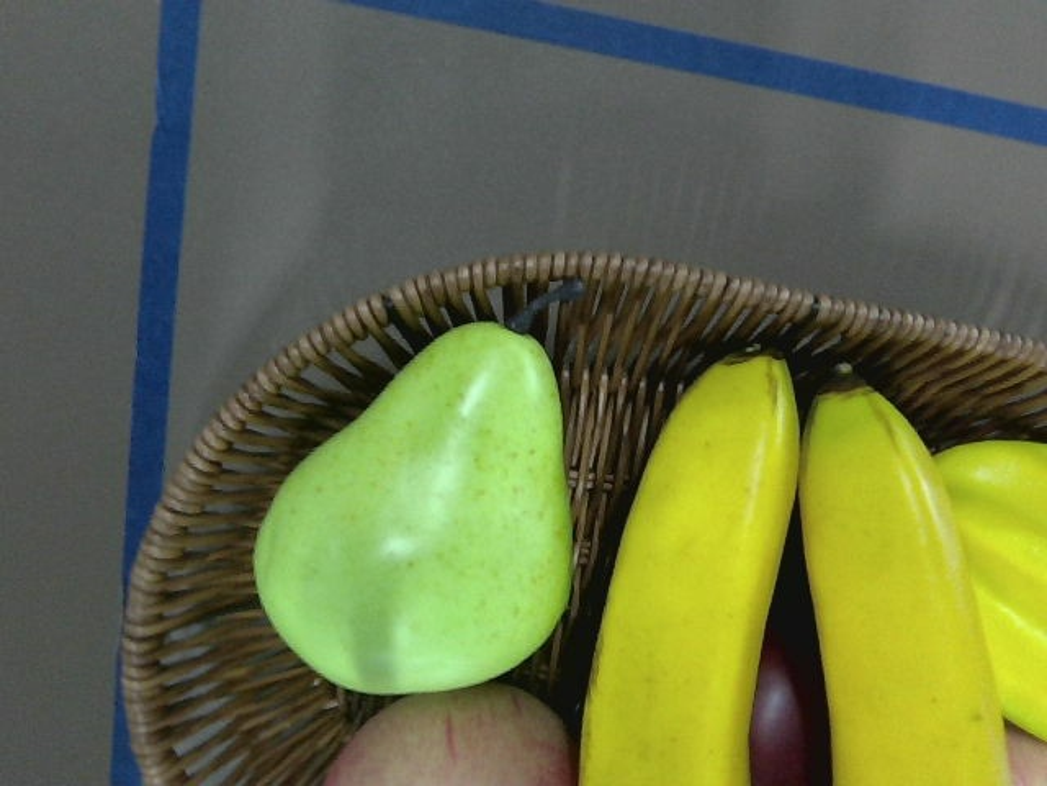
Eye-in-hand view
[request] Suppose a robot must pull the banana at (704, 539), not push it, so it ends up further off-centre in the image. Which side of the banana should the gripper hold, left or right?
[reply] right
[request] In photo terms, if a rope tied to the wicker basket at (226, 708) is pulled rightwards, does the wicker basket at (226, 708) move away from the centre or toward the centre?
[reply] toward the centre
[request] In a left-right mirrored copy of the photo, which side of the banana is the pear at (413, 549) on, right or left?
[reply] right
